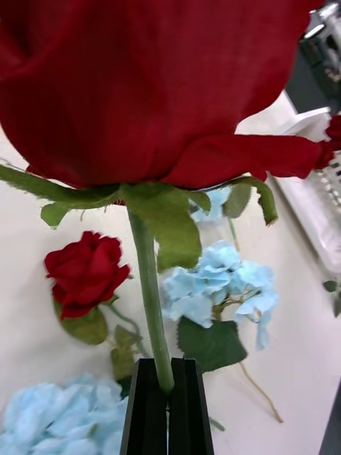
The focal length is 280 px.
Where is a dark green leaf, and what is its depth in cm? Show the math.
Pixel: (219, 345)
Edge pixels: (178, 343), (244, 349)
Span in pixels = √((244 - 178)² + (349 - 343)²) = 66 px
Real span ≈ 7.5 cm
Distance = focal length × real span / span in pixels = 280 × 7.5 / 66 = 31.8 cm
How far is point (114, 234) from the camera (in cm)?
37.3
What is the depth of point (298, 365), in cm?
51.2
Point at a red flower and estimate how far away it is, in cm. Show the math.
Pixel: (91, 271)
Edge pixels: (76, 242), (99, 303)
Span in pixels = √((99 - 76)² + (303 - 242)²) = 65 px
Real span ≈ 6.7 cm
Distance = focal length × real span / span in pixels = 280 × 6.7 / 65 = 28.9 cm
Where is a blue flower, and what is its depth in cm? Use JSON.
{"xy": [44, 414], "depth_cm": 24.6}
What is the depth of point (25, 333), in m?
0.28
